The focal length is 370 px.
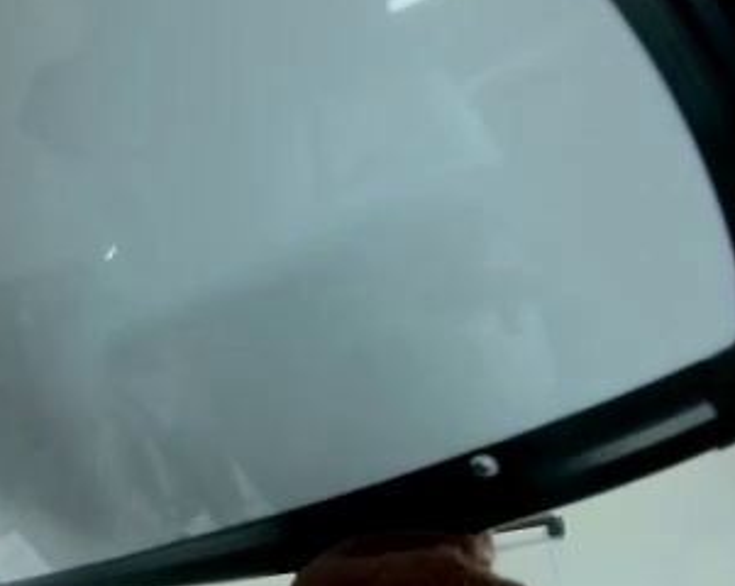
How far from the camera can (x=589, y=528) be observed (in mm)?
815

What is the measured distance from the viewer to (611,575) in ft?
2.107

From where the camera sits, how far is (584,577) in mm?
672

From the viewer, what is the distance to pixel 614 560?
0.680 m

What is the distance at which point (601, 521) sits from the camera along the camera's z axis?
32.18 inches

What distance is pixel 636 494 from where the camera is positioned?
33.55 inches
